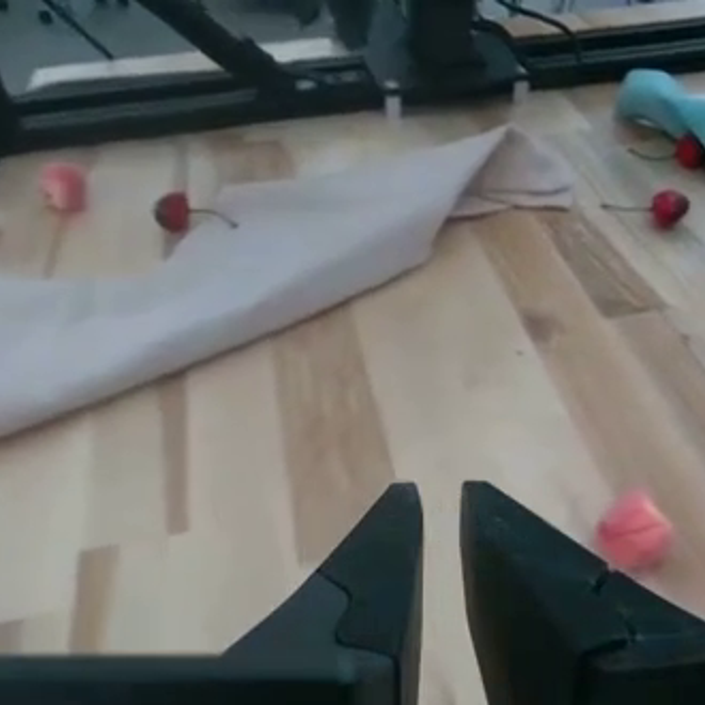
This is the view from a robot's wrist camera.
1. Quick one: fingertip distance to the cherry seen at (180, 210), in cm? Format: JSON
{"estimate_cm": 37.4}
